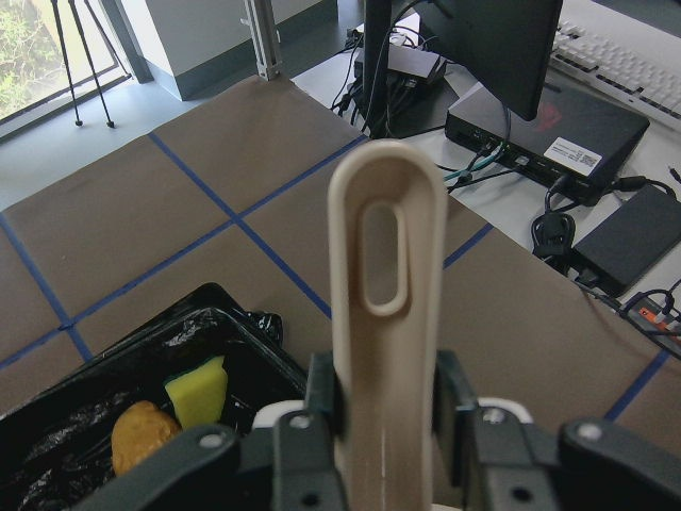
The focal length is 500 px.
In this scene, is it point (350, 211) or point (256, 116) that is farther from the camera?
point (256, 116)

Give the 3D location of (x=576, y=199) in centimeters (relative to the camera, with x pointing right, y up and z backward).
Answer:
(33.8, 8.1, -73.8)

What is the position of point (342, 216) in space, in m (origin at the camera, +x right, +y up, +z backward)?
(-0.002, 0.010, -0.129)

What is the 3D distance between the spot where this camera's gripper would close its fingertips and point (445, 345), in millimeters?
401

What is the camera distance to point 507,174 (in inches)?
30.35

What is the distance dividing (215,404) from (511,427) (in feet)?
1.377

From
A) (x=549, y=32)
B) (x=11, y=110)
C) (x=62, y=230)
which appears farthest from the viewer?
(x=11, y=110)

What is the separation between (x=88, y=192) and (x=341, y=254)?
26.54 inches

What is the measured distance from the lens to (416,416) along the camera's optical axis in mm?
147

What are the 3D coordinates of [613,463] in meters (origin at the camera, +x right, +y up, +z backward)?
(0.050, -0.040, -0.094)

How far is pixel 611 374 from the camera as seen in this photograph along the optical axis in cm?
51.7

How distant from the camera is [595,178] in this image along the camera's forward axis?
2.309 ft

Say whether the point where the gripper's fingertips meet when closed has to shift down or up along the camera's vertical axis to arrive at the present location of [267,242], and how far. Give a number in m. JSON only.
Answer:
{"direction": "up", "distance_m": 0.054}

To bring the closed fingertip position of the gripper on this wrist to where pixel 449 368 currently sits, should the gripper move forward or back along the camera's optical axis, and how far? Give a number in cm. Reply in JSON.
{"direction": "back", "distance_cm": 1.8}

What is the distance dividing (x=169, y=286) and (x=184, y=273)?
0.95 inches

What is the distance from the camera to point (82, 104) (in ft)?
6.710

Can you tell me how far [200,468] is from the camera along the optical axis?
9.5 centimetres

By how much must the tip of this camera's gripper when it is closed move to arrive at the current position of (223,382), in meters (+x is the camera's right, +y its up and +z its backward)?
(-0.132, -0.085, -0.319)

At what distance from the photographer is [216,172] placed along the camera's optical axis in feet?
2.315

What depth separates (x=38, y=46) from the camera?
73.14 inches

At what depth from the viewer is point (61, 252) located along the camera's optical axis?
638mm

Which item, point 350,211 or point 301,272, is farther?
point 301,272

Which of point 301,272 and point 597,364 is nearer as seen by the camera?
point 597,364

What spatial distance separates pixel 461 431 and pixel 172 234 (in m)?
0.590

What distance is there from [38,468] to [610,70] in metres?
0.963

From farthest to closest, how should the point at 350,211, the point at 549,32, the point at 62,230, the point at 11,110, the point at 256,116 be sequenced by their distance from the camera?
the point at 11,110 → the point at 256,116 → the point at 62,230 → the point at 549,32 → the point at 350,211

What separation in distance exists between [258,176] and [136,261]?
19.7cm
